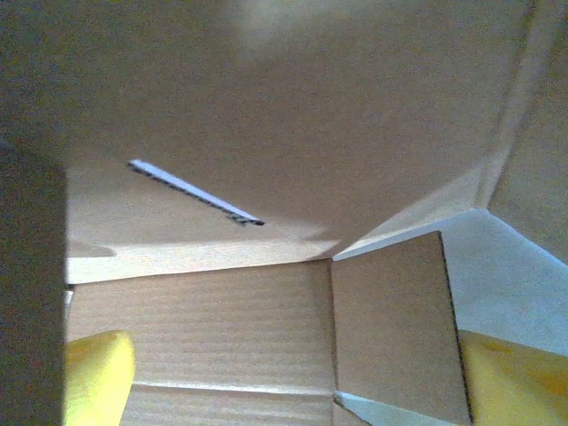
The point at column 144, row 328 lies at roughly 16.2 centimetres from the camera.
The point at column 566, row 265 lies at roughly 10.2 centimetres from the camera.
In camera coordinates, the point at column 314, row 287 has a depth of 13.6 centimetres.
